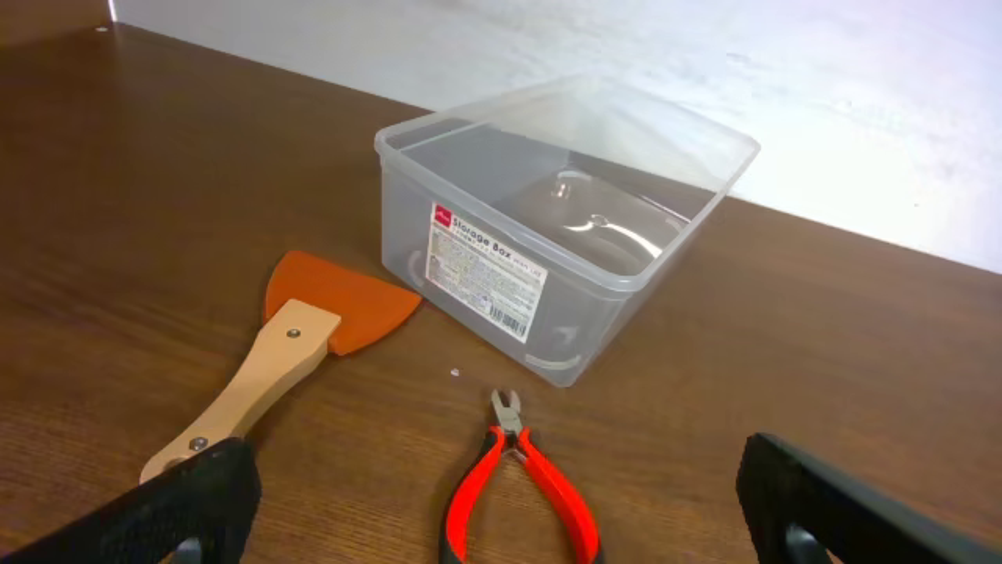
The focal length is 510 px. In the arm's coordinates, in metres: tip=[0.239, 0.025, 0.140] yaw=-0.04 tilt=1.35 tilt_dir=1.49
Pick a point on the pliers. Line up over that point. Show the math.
Pliers: pixel (506, 437)
Where the gripper would land: below the image
Offset right in the image ≈ 0.035 m
Offset up in the image ≈ 0.107 m
Image right, in the arm's axes = (cos(yaw), sin(yaw)) = (cos(-0.04), sin(-0.04)) = (0.999, -0.040)
Image up, in the arm's axes = (-sin(yaw), cos(yaw)) = (0.040, 0.999)
Move = offset right × image right + offset up × image up = 0.035 × (0.999, -0.040) + 0.107 × (0.040, 0.999) = (0.039, 0.105) m
New position = tip + move = (0.239, 0.025) + (0.039, 0.105) = (0.278, 0.130) m
Length of the move = √(0.039² + 0.105²) = 0.112 m
Lined up to begin with (within 0.02 m)? 0.112 ≥ 0.02, so no
